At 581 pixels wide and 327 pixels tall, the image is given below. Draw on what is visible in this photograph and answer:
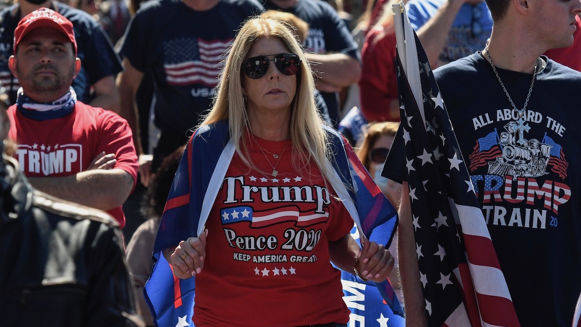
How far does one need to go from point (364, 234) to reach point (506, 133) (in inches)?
37.9

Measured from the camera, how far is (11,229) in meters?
4.40

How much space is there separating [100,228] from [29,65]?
173 inches

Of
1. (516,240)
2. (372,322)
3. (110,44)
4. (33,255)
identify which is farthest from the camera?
(110,44)

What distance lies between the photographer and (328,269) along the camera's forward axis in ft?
25.0

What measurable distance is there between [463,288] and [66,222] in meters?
2.58

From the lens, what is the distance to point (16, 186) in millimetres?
4540

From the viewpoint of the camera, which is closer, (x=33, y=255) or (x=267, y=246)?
(x=33, y=255)

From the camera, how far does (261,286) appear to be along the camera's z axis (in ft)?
24.3

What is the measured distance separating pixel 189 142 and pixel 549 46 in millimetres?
1631

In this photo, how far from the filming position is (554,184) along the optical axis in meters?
6.78

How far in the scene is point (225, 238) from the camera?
7.52 meters

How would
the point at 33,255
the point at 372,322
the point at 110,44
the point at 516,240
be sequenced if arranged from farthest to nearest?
the point at 110,44 > the point at 372,322 > the point at 516,240 > the point at 33,255

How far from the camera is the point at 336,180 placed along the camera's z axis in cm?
764

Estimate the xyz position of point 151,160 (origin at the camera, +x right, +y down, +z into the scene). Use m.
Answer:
(-0.83, -0.02, 11.69)

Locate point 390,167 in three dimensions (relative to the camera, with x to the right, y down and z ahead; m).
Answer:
(0.37, 0.02, 7.17)

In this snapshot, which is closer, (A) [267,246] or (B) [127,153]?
(A) [267,246]

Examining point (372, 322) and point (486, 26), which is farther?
point (486, 26)

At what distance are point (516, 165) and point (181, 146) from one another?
5.20 m

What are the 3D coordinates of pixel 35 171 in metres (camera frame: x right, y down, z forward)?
(-1.13, 0.04, 8.58)

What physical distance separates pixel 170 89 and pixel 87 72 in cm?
102

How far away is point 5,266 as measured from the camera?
4.35 metres

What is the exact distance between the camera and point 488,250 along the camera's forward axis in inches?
260
